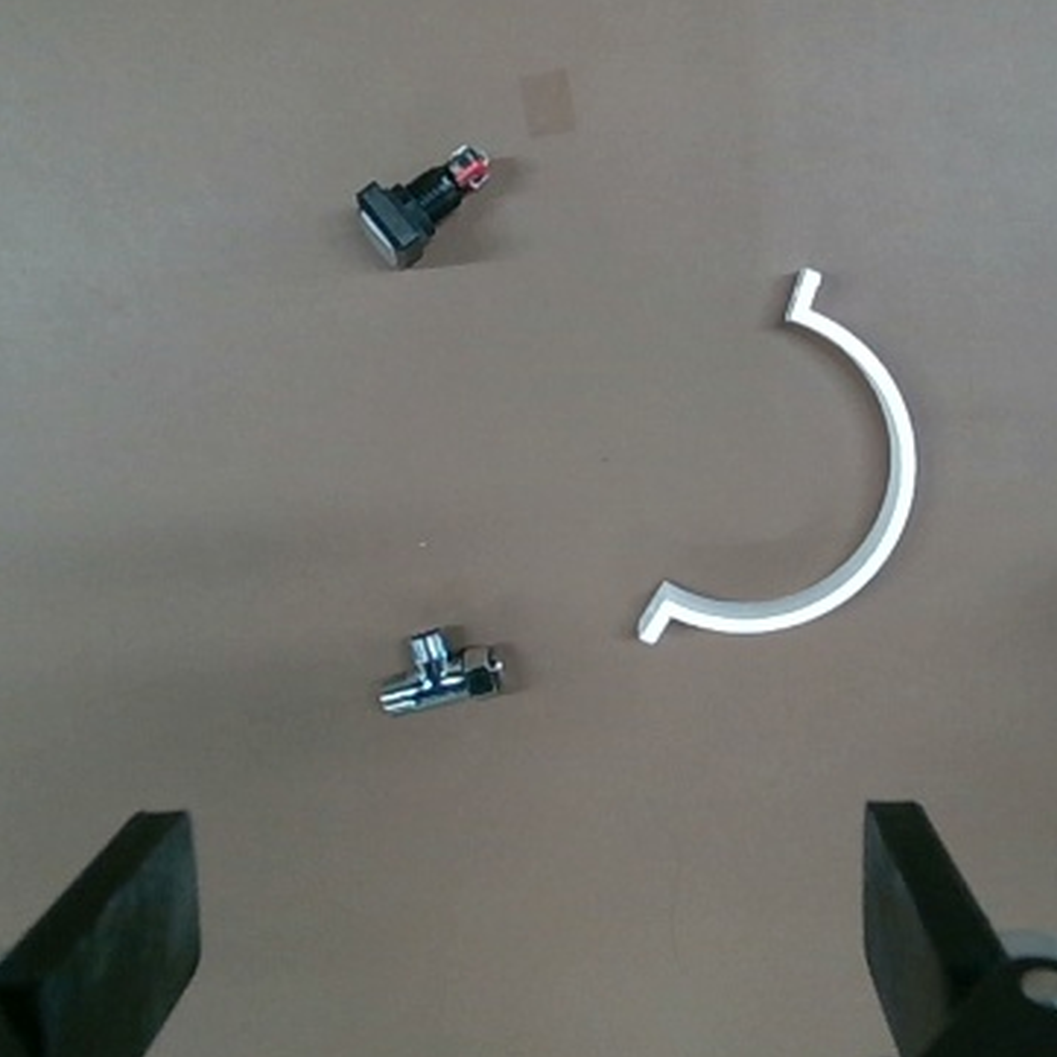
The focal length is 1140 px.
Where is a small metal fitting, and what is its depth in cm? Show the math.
Position in the image: (445, 675)
Opposite edges: (390, 677), (496, 657)
Size in pixels = sqrt((496 - 390)**2 + (677 - 657)**2) = 108 px
Actual size ~ 5.6 cm
Depth = focal length * actual size / size in pixels = 1140 * 5.6 / 108 = 59.1 cm
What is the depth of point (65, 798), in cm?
57.7
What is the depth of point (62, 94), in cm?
54.9
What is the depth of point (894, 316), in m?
0.547
